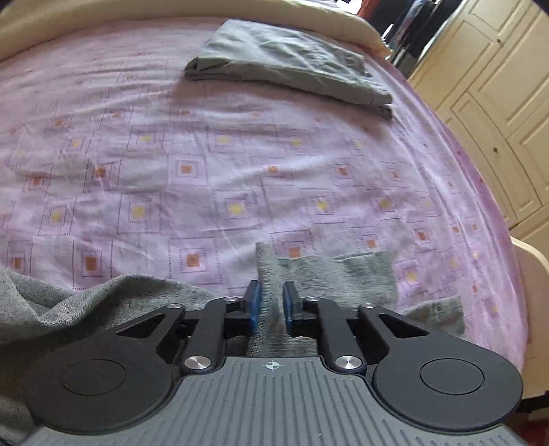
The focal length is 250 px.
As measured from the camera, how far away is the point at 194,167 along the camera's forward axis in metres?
0.221

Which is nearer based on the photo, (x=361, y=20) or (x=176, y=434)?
(x=176, y=434)

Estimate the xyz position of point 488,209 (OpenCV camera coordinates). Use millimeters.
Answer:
(425, -39, 369)

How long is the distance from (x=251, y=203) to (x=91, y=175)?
0.154 m

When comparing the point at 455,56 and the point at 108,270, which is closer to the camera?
the point at 108,270

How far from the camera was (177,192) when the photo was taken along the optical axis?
0.668 feet

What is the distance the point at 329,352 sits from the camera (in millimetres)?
60

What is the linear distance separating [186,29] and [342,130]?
1.238ft

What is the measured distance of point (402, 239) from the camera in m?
0.251

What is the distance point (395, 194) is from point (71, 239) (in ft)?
1.102

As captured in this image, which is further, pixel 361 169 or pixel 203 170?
pixel 361 169

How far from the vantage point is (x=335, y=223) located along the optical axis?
0.234 metres

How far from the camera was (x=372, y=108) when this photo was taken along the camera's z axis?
0.365 meters

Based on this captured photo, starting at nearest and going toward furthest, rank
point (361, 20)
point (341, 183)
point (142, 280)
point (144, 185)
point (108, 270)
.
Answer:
1. point (142, 280)
2. point (108, 270)
3. point (144, 185)
4. point (341, 183)
5. point (361, 20)

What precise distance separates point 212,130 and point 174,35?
0.299 m

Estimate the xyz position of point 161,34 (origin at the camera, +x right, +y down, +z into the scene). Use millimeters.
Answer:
(-210, -367, 341)

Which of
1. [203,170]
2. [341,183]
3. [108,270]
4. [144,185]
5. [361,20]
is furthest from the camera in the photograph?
[361,20]

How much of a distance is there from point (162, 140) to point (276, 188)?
4.85 inches

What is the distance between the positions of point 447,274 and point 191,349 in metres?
0.294

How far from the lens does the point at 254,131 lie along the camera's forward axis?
0.264 meters

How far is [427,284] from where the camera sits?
0.761 feet

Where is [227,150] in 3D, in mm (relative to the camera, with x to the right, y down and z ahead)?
(-44, -79, 243)

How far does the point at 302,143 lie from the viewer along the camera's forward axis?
0.902 feet
